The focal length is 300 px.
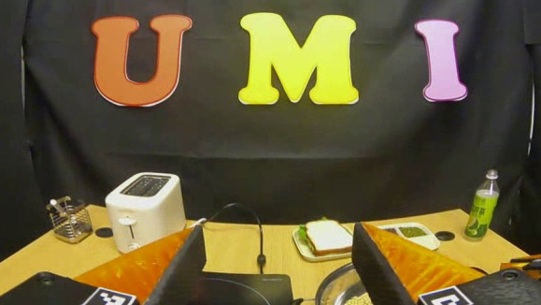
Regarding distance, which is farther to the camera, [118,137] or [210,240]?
[118,137]

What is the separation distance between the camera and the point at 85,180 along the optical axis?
85.4cm

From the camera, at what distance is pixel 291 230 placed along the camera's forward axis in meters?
0.790

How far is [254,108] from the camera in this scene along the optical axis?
84.3cm

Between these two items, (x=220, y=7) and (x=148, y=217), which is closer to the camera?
(x=148, y=217)

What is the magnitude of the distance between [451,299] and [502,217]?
124.4cm

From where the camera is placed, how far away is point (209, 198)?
0.893 metres

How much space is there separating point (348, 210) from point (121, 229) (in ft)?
2.089

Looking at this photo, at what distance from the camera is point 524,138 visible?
85.2 centimetres

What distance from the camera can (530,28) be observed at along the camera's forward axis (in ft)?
2.348

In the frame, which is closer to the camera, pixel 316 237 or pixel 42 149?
pixel 316 237

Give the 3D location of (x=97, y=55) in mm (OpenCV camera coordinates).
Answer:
(-543, -311, 767)

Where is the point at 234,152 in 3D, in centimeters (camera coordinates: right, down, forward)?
(-10.3, 0.3, 86.5)

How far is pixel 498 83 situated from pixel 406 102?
39.7 centimetres

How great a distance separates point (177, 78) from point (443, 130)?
0.835m

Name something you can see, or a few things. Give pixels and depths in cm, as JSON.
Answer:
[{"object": "white toaster", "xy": [144, 210], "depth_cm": 55.5}]

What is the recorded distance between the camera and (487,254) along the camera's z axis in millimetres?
534

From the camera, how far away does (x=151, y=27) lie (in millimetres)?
764
